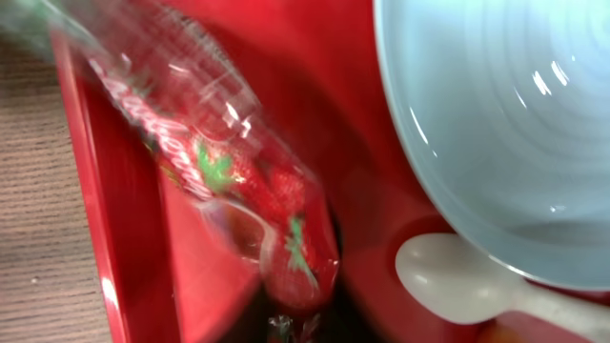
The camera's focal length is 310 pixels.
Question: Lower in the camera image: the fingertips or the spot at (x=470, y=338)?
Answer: The spot at (x=470, y=338) is lower in the camera image.

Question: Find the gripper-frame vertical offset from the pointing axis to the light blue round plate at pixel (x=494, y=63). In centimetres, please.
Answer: The gripper should go 6 cm up.

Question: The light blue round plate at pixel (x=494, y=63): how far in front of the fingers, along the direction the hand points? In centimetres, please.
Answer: Estimated 4 cm.

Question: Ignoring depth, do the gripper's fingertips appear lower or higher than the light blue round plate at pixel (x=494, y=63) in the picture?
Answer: In the picture, the gripper's fingertips appear lower than the light blue round plate at pixel (x=494, y=63).

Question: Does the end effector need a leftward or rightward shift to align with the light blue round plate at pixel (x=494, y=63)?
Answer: I'd say right.

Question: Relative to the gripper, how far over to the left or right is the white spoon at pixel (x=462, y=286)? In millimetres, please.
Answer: Looks like 60 mm right.

